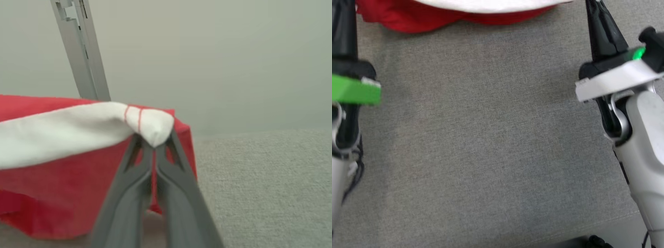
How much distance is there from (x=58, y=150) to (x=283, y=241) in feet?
0.552

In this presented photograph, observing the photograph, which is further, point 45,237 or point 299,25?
point 299,25

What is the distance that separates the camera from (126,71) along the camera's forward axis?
58.3 cm

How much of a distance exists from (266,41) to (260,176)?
357 millimetres

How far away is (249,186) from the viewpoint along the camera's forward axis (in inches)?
9.73

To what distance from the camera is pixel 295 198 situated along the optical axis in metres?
0.232

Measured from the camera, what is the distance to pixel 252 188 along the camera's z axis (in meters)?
0.244

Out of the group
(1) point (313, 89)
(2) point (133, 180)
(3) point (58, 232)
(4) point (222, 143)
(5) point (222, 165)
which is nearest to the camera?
(2) point (133, 180)

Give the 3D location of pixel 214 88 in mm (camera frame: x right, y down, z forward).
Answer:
(102, -77, 588)

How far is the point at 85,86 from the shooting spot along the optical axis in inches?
24.01

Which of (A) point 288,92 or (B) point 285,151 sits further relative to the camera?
(A) point 288,92

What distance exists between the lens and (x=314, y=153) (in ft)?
0.924

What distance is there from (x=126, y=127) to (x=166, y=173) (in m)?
0.030

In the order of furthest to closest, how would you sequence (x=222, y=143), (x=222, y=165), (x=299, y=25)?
(x=299, y=25) > (x=222, y=143) > (x=222, y=165)

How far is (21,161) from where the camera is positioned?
0.120 m

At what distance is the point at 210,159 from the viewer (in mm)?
286

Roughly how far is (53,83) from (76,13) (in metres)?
0.177

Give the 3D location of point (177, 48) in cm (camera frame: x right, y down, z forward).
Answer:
(2.2, -15.4, 54.7)

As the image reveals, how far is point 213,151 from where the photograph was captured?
296 mm

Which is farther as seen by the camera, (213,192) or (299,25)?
(299,25)

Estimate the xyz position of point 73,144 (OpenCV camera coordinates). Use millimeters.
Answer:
(-39, 9, 112)

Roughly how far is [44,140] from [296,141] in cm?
26.4

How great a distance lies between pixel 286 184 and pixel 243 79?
0.361 metres
